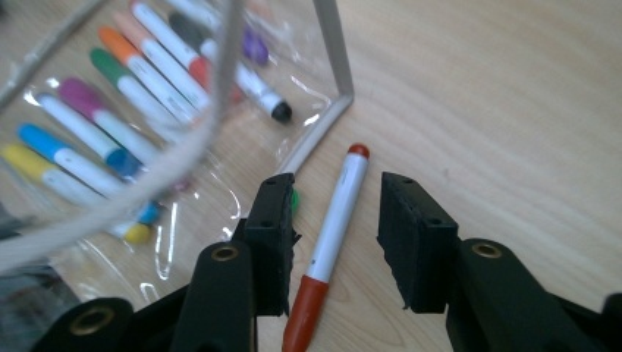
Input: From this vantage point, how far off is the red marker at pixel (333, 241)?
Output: That's 7.6 inches.
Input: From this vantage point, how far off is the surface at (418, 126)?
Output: That's 8.6 inches.
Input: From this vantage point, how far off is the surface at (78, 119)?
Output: That's 9.2 inches.
